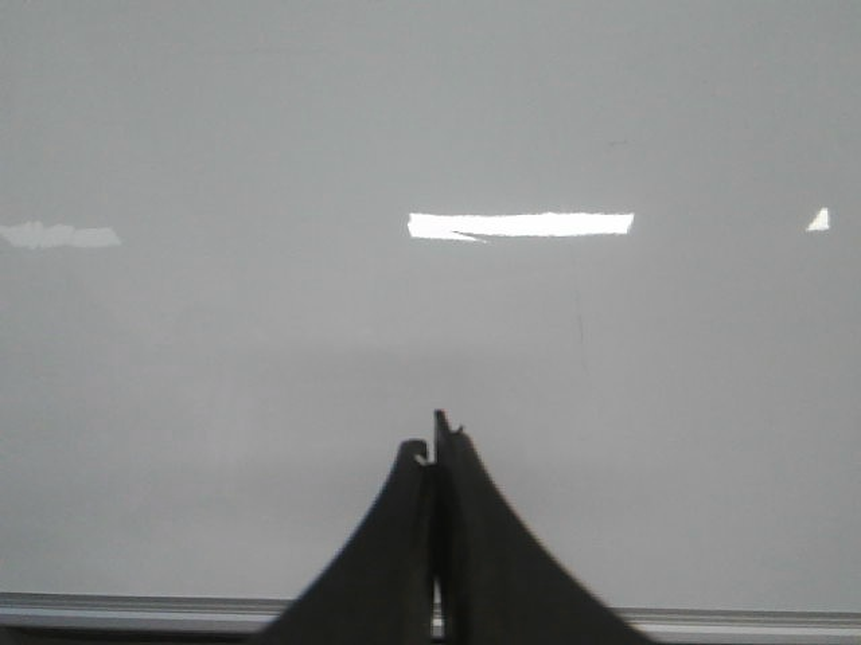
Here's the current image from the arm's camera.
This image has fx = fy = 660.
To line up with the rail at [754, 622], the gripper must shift right.
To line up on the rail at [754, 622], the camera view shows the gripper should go down.
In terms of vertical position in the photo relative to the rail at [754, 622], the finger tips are further up.
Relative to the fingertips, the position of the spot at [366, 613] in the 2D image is lower.
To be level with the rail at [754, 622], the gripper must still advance 7 in.
